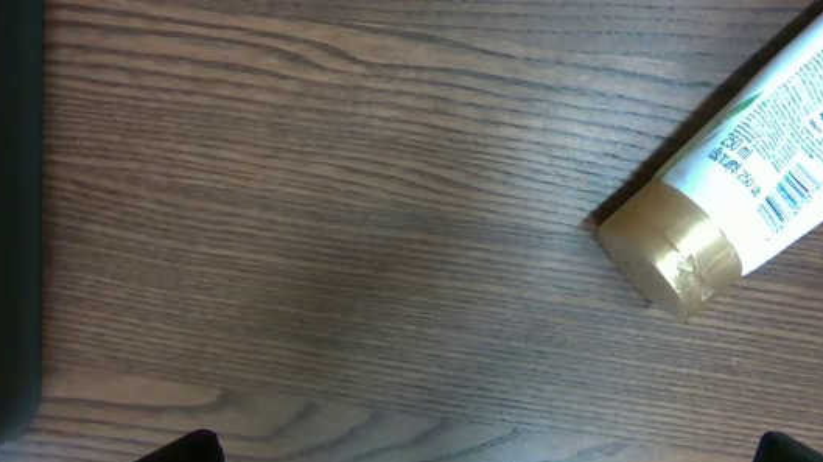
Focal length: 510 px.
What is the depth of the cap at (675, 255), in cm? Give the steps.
Physical size: about 4.5 cm
Edge pixels: (628, 202), (712, 297)
Size in the image = sqrt((712 - 628)^2 + (297 - 202)^2) = 127 px
Distance = focal length * physical size / size in the image = 510 * 4.5 / 127 = 18.1 cm
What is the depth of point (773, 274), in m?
0.217
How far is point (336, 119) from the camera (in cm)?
21.1
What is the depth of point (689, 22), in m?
0.202
